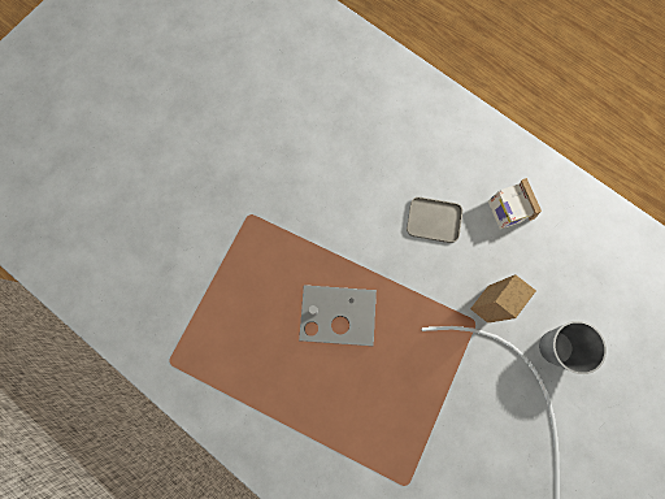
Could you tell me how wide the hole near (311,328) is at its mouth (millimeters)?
~24 millimeters
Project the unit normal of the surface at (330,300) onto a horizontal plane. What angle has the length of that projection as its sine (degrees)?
~0 deg
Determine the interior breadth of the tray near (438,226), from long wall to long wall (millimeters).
~70 millimeters
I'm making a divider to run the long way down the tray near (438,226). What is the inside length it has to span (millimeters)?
~90 millimeters
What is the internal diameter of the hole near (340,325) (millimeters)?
~31 millimeters
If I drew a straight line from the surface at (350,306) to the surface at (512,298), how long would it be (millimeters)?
~258 millimeters
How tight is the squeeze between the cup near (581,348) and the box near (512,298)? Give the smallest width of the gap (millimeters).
~73 millimeters
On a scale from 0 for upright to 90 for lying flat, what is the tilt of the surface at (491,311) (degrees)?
~0 deg
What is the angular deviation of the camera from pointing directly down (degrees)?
~12 deg
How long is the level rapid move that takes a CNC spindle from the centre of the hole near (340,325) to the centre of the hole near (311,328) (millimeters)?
~49 millimeters
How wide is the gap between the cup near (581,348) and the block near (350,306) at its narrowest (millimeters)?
~279 millimeters
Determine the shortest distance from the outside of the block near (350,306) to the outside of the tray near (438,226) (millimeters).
~121 millimeters
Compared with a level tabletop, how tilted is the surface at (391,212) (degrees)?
~0 deg
